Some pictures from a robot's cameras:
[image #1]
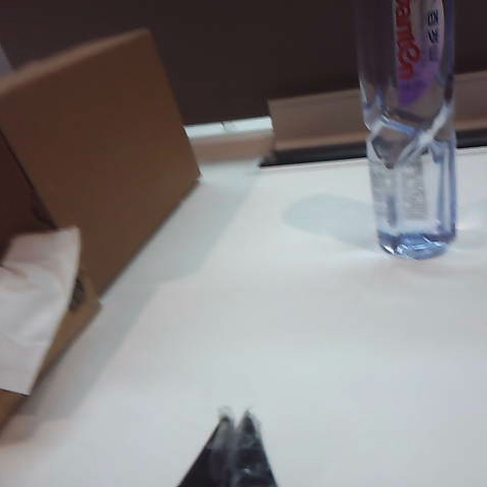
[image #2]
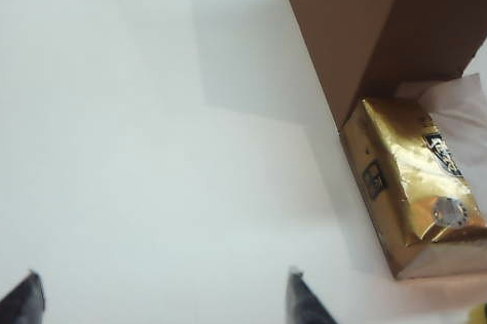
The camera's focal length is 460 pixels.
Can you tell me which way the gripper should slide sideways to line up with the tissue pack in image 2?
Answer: right
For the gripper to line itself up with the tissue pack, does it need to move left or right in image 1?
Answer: left
